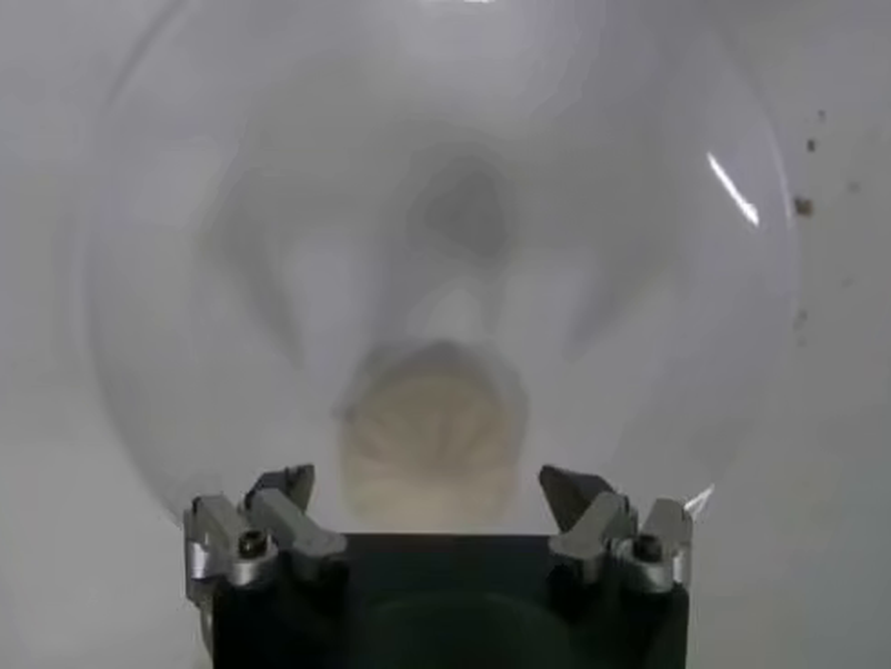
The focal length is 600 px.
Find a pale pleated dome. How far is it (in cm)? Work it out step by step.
Location: (431, 435)
Edges: (340, 435), (524, 435)
Span in the image = 524 − 340 = 184 px
Real span ≈ 9.1 cm
Distance = focal length × real span / span in the image = 600 × 9.1 / 184 = 29.7 cm
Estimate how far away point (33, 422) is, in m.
0.275
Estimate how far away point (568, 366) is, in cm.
29.5
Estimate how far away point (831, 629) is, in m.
0.331
